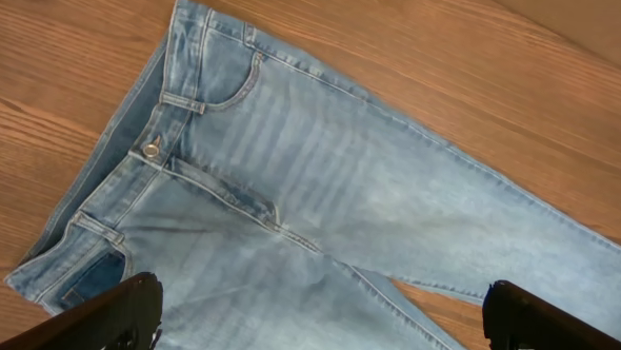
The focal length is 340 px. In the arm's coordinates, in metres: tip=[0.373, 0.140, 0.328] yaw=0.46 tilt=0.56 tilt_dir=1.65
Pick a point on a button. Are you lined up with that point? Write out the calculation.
Button: pixel (152, 148)
Spot straight below the gripper: (262, 213)
Gap right in the image ≈ -0.129 m
Gap up in the image ≈ 0.076 m
Image right, in the arm's axes = (cos(yaw), sin(yaw)) = (cos(0.46), sin(0.46)) = (0.896, 0.444)
Image up, in the arm's axes = (-sin(yaw), cos(yaw)) = (-0.444, 0.896)
Move = gap right × image right + gap up × image up = -0.129 × (0.896, 0.444) + 0.076 × (-0.444, 0.896) = (-0.149, 0.011) m
New position = tip + move = (0.373, 0.140) + (-0.149, 0.011) = (0.224, 0.151) m
Length of the move = √((-0.149)² + 0.011²) = 0.149 m
Lined up (within 0.02 m)? 0.149 ≥ 0.02, so no
